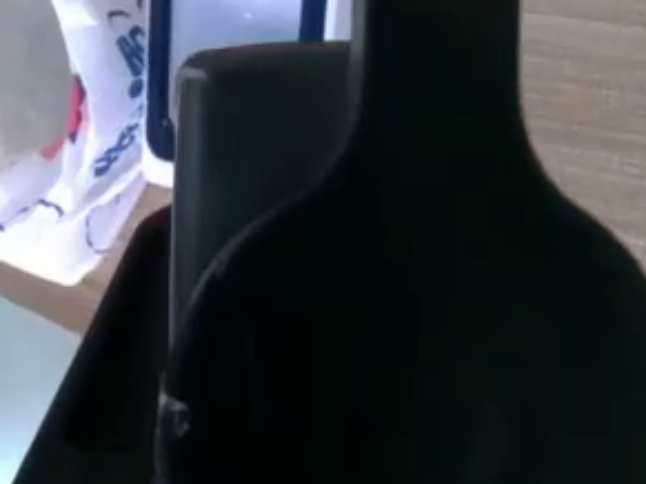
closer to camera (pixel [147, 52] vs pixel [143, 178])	pixel [147, 52]
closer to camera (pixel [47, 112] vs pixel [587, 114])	pixel [587, 114]
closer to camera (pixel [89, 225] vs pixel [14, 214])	pixel [14, 214]
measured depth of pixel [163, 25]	29 centimetres
